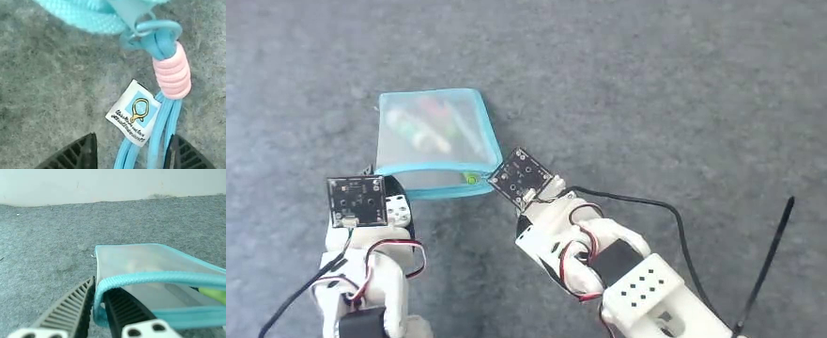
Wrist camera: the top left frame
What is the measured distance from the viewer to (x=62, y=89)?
18.7 cm

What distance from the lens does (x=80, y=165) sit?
0.12 m

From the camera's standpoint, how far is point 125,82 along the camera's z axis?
0.19 metres

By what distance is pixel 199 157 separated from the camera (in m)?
0.11

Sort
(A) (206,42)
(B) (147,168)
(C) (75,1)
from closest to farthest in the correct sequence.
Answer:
(C) (75,1) → (B) (147,168) → (A) (206,42)

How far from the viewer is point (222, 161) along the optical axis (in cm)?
18.7

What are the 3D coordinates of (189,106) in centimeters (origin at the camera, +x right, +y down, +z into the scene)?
(5.0, 1.4, 19.4)

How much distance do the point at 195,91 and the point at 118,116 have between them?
55 mm

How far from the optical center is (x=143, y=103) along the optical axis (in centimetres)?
18.9

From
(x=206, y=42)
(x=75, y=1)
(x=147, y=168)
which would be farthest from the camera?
(x=206, y=42)

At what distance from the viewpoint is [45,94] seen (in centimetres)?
18.5

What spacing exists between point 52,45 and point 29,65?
1.9 cm

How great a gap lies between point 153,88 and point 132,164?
5.0 centimetres

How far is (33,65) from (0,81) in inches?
0.83

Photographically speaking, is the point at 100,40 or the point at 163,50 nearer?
the point at 163,50

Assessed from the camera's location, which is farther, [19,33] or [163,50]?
[19,33]

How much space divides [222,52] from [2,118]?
151 mm

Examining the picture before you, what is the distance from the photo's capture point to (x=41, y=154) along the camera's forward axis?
176 mm

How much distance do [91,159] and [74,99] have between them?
6.9cm

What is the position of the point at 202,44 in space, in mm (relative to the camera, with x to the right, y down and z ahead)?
(62, -28, 208)

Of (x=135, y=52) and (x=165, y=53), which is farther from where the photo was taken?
(x=135, y=52)

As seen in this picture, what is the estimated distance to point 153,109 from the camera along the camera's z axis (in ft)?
0.62

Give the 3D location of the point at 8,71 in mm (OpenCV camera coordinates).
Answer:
(-64, -8, 186)
